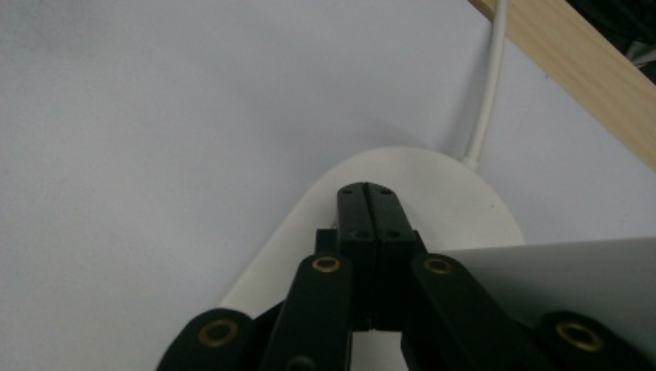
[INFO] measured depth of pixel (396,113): 16.6 centimetres.
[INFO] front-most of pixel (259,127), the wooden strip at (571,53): Pixel (259,127).
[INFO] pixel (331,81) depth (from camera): 16.1 centimetres.
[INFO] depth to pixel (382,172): 13.0 centimetres.
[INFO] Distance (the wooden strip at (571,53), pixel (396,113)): 15.0 centimetres.
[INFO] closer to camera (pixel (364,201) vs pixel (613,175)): Pixel (364,201).
